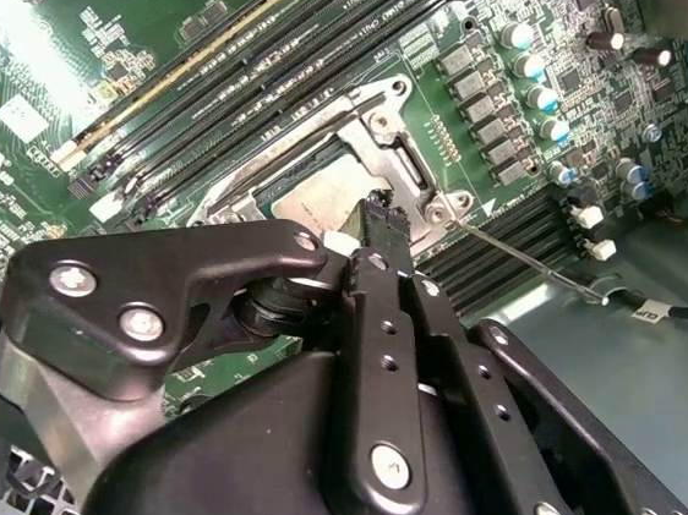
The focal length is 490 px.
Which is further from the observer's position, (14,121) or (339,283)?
(14,121)

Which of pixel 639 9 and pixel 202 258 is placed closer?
pixel 202 258

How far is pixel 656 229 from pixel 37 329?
0.243 meters

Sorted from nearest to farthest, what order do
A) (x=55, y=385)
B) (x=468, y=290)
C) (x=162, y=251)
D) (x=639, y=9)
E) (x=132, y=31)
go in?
(x=55, y=385), (x=162, y=251), (x=132, y=31), (x=639, y=9), (x=468, y=290)

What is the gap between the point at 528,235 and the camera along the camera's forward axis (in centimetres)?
21.4

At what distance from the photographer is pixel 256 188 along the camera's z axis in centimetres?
18.5

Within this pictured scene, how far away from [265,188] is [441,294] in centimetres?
8.9

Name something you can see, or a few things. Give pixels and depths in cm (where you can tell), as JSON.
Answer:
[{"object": "thin wire locking lever", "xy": [525, 258]}, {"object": "cpu", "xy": [316, 197], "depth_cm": 18.7}]

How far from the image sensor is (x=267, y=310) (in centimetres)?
11.0

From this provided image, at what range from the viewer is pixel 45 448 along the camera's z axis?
6.7 centimetres

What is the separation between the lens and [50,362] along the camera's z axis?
0.216 ft

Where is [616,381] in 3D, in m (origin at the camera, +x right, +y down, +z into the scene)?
(0.104, 0.047, 0.184)

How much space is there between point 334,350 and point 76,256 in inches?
1.93

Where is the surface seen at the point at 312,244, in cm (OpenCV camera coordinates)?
(-0.8, -0.3, 11.7)

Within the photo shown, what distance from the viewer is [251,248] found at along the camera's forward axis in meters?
0.100

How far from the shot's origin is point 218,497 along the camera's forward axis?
56mm

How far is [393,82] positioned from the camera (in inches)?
6.96

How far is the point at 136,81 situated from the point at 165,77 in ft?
0.034
